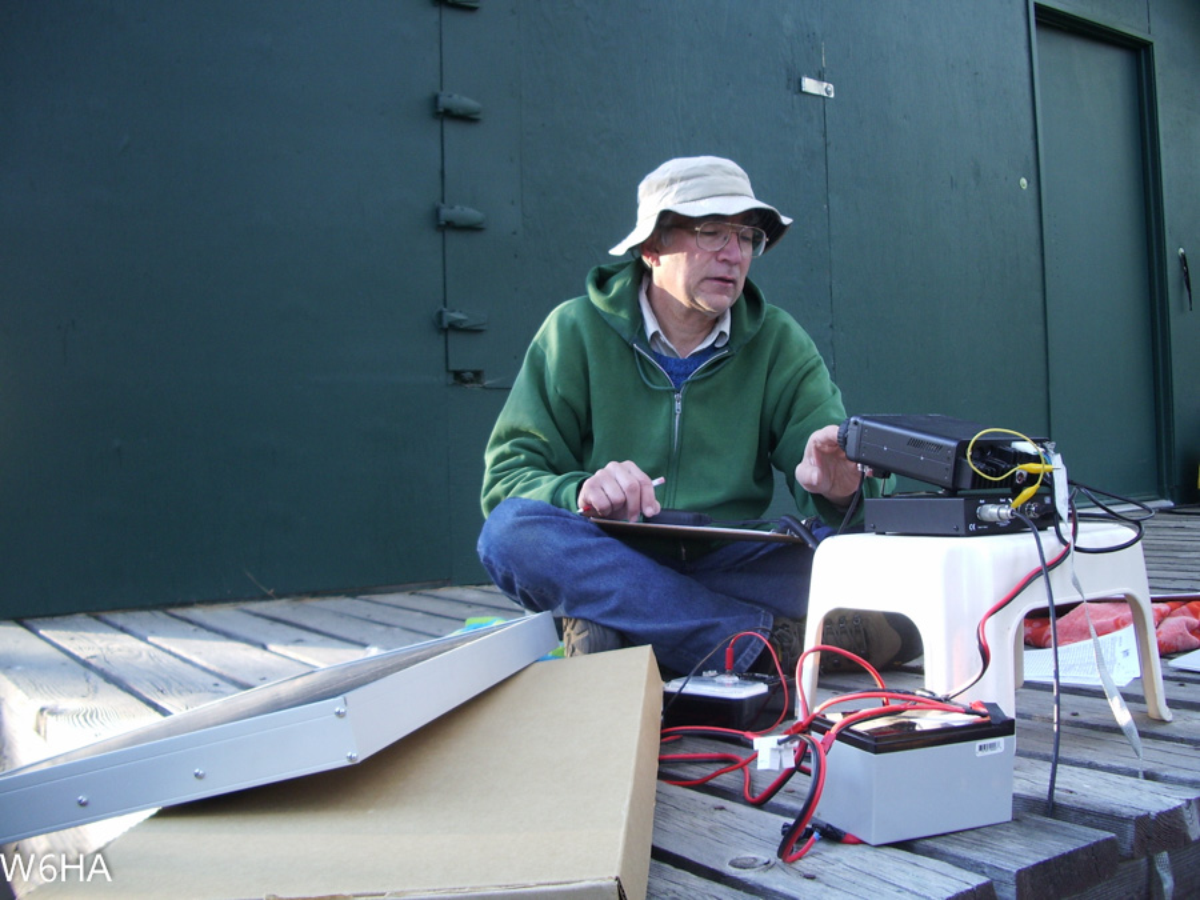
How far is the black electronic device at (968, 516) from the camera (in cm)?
121.1
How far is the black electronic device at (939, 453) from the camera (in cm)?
121.7
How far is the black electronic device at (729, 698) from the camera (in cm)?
133.2
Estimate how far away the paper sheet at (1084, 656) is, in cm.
162.0
